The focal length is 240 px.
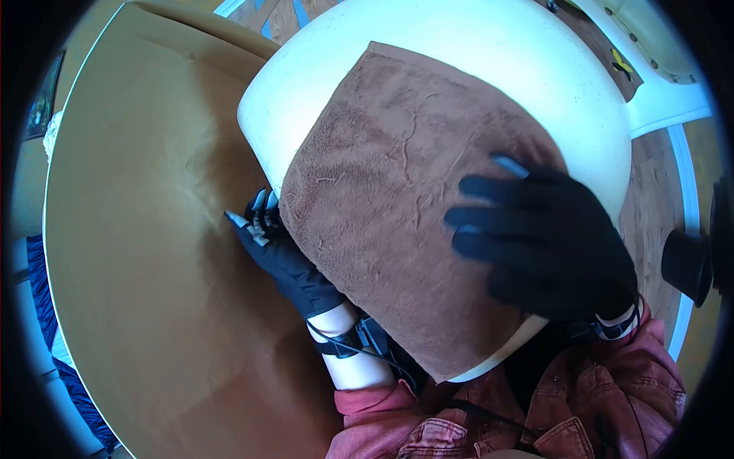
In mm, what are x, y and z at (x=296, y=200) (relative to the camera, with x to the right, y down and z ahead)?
(-79, -34, 237)

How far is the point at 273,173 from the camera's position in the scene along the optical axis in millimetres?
259

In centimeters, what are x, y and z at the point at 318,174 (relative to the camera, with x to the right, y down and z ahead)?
(-5.1, -5.6, 21.6)

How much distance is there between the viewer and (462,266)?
0.187 meters

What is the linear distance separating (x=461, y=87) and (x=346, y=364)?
0.352 meters

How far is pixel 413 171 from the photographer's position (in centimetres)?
19.5

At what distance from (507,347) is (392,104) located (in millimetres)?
271

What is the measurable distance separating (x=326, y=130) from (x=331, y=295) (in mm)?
192

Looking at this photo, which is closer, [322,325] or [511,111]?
[511,111]

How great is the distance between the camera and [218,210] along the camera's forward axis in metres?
0.282

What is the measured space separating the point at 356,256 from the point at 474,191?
123mm

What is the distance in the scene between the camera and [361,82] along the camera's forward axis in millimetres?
198

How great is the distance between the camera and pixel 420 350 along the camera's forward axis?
0.740 feet

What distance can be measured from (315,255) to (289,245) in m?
0.039

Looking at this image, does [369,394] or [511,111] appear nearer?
[511,111]

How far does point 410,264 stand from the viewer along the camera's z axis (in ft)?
0.678

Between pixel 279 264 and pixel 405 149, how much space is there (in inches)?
7.36

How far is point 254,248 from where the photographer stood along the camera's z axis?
0.837 feet

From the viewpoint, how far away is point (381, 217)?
209 millimetres

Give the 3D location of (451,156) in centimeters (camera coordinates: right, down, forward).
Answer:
(6.7, -6.4, 18.2)

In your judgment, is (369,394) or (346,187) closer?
(346,187)
